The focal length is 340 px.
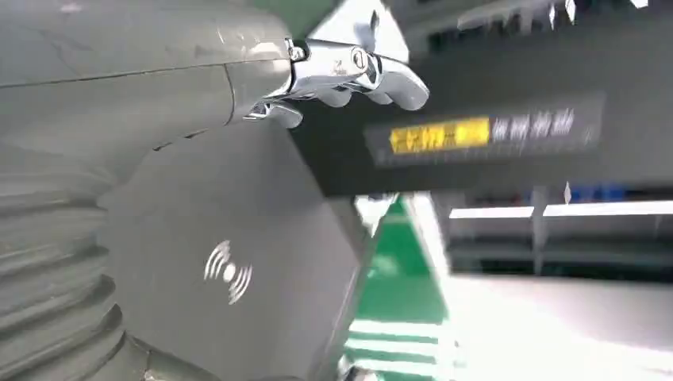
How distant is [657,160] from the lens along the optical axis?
253mm

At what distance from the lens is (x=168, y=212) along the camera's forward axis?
0.752 feet

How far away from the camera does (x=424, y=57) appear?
0.854 feet

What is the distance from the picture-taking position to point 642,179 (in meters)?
0.266

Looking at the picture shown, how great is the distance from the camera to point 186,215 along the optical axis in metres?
0.243
